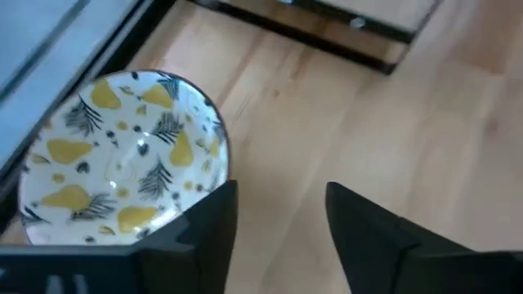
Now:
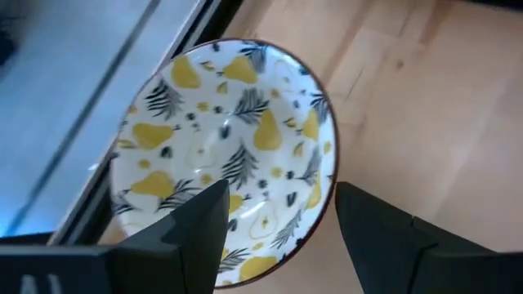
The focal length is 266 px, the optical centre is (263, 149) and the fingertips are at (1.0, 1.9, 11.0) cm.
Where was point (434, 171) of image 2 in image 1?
[302, 174]
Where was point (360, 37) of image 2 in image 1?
[247, 72]
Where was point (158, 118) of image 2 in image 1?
[76, 134]
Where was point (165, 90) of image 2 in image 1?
[84, 109]
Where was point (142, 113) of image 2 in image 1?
[58, 130]
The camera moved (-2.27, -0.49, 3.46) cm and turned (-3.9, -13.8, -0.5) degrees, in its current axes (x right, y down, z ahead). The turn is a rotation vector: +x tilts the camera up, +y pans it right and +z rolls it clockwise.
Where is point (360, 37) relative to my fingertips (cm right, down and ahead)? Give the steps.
Match in image 1: (247, 72)
Lens distortion: small
With the camera's turn undone = (247, 72) rotated by (3.9, 13.8, 0.5) degrees = (313, 51)
Shift in x = 313 - 360 = -47 px
Pixels from centre = 313 - 263 = 50 px
Depth = (focal length * move right - pixels from centre * move ahead) / shift = (266 * (-2.27) - 50 * 3.46) / (-47) = (-603.82 - 173) / (-47) = -776.82 / (-47) = 16.5 cm
Right of the camera = (x - centre x) * depth / focal length = (360 - 263) * 16.5 / 266 = 6.0 cm
Down from the camera = (y - centre y) * depth / focal length = (37 - 149) * 16.5 / 266 = -6.9 cm
Offset = (right, down, depth) - fingertips = (6.0, -6.9, 16.5) - (1.0, 1.9, 11.0) = (5.0, -8.8, 5.5) cm
Between the fingers? no
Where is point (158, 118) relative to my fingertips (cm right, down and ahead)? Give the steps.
Match in image 1: (76, 134)
Lens distortion: too large to triangulate
Depth ≈ 14.7 cm
Right of the camera = (x - centre x) * depth / focal length = (158 - 263) * 14.7 / 266 = -5.8 cm
Down from the camera = (y - centre y) * depth / focal length = (118 - 149) * 14.7 / 266 = -1.7 cm
Offset = (right, down, depth) - fingertips = (-5.8, -1.7, 14.7) - (1.0, 1.9, 11.0) = (-6.8, -3.6, 3.7) cm
Between the fingers? no
